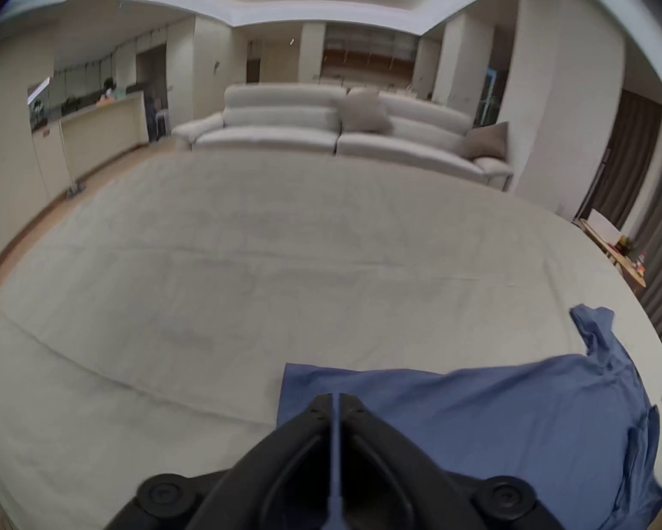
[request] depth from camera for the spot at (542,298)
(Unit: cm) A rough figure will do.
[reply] The depth is 32 centimeters.
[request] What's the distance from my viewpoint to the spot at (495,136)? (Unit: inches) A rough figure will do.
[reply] Looks like 58 inches.
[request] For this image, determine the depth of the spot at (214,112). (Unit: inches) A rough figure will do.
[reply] 163 inches or so.
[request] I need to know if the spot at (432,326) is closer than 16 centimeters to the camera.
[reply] No.
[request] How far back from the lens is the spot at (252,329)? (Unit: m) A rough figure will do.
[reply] The camera is 0.24 meters from the spot at (252,329).
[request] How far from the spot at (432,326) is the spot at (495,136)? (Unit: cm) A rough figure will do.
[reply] About 202 centimeters, straight-line.
